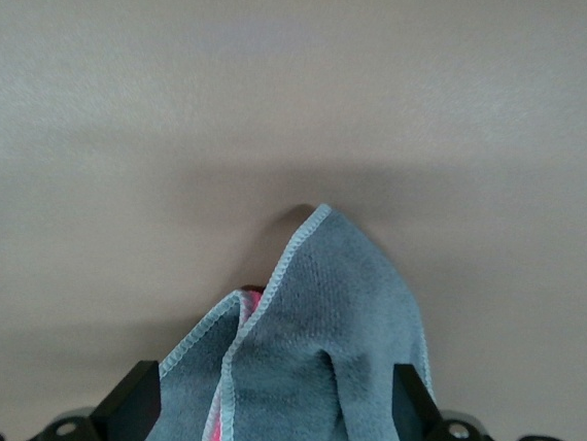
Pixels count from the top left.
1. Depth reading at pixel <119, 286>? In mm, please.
191 mm.
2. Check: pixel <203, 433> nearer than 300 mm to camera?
Yes.
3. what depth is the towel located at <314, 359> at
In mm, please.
172 mm.
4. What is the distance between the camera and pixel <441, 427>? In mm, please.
104 mm.
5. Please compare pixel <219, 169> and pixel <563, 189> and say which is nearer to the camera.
Pixel <219, 169>.
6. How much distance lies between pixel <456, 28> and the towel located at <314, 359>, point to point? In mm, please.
170 mm.
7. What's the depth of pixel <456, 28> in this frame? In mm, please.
192 mm.
